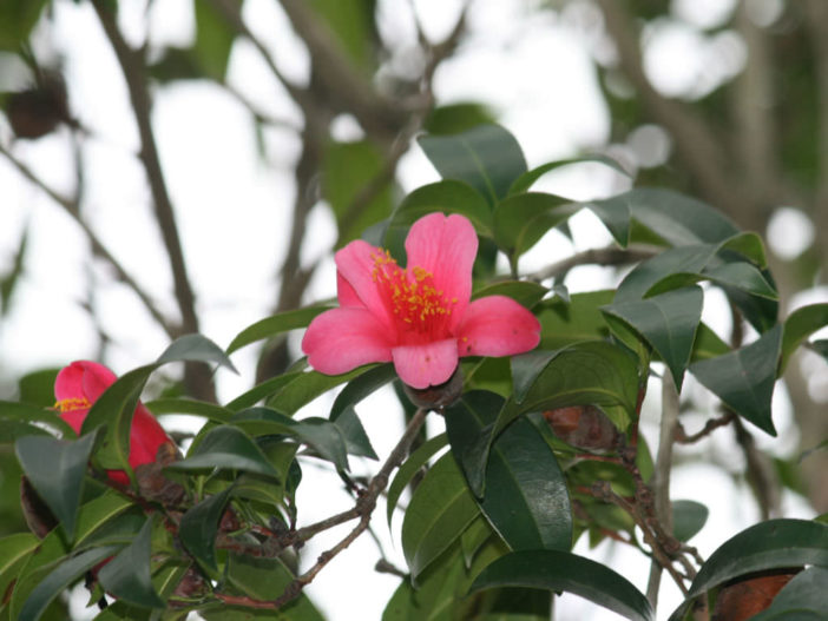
1. For the pink camellia flower located at column 415, row 308, is its width over 0.13 meters? Yes or no?
no
2. Using depth, how far is the brown seed pod located at column 583, row 427 from the pink camellia flower located at column 415, row 308?
about 0.060 meters
3. What distance is the thin twig located at column 359, row 512 from the camera at?
about 0.459 meters
4. How wide is the green leaf located at column 563, row 390, for grasping purposes?
about 0.031 meters
